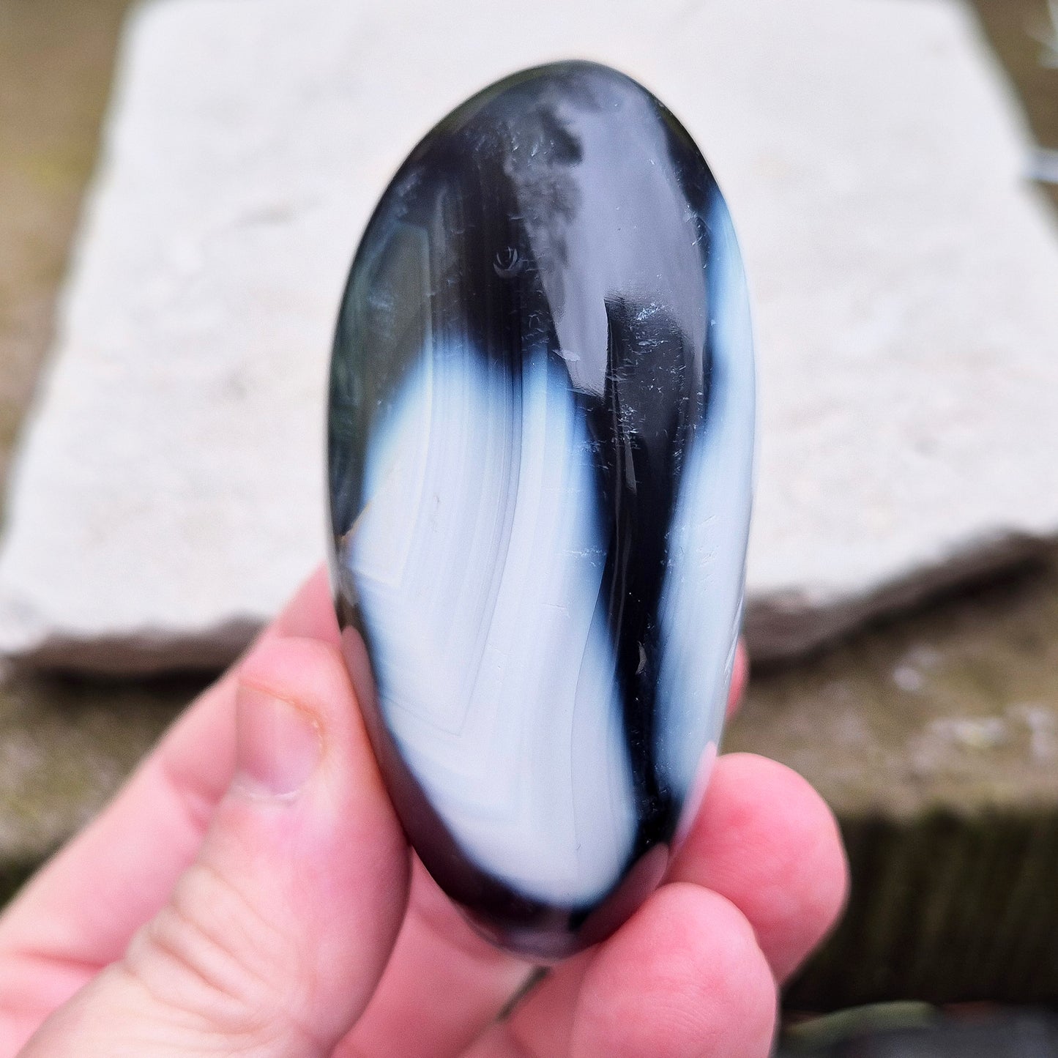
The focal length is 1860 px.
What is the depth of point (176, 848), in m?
0.229
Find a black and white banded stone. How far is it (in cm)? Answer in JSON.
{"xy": [545, 494], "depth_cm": 17.5}
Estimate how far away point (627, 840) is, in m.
0.181
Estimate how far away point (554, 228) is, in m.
0.173
